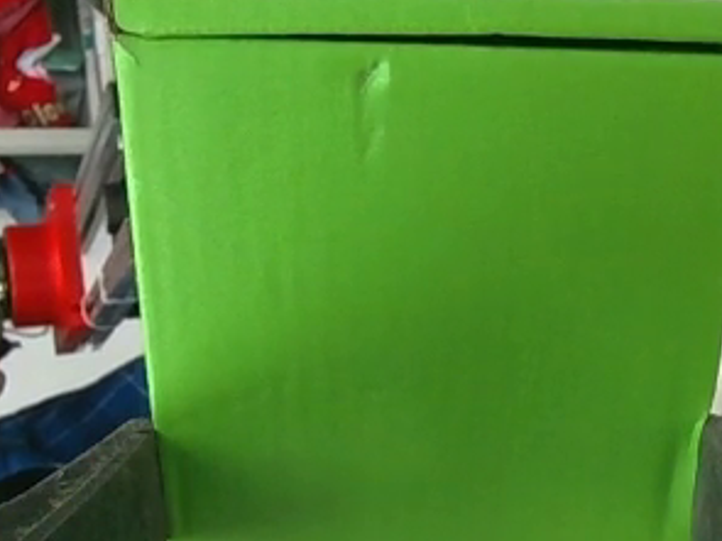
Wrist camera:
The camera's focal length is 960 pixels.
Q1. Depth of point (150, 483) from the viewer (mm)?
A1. 130 millimetres

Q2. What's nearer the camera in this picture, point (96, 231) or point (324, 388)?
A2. point (324, 388)

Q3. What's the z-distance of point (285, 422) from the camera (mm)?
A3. 138 millimetres

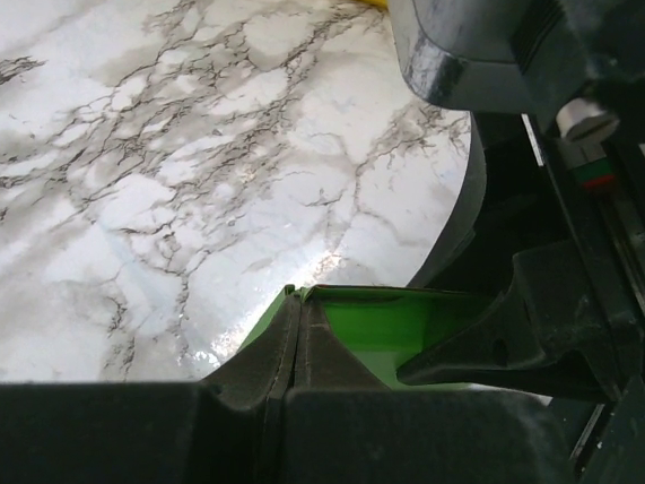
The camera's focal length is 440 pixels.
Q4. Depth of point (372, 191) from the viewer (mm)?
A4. 313 millimetres

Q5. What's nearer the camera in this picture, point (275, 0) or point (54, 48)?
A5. point (54, 48)

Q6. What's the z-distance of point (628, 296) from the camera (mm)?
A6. 81 millimetres

